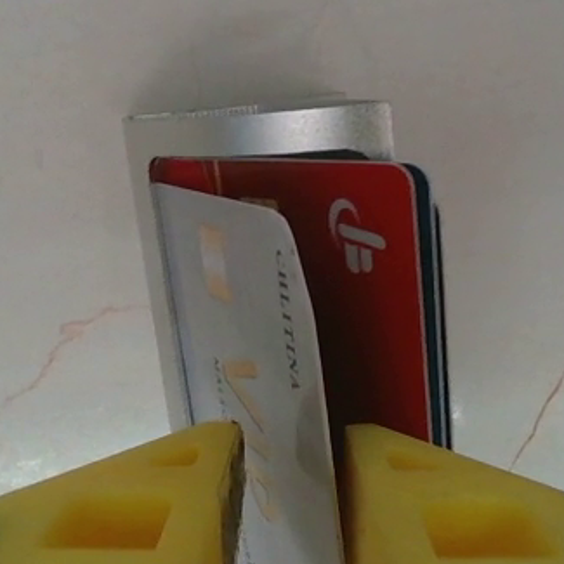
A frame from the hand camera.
Does the white credit card at (254, 334) need to move down or up in the image so that it reaches the silvery card at (254, 125)?
A. down B. up
Answer: B
The red card at (384, 299) stays put; if you carried the silvery card at (254, 125) there, would you move it right or left across the image?
A. left B. right
Answer: B
With respect to the picture, does the red card at (384, 299) head down or up to reach the silvery card at (254, 125)?
A. down B. up
Answer: B
From the camera's view, to reach the white credit card at (254, 334), which way must the red card at (384, 299) travel horizontally?
A. right B. left
Answer: B
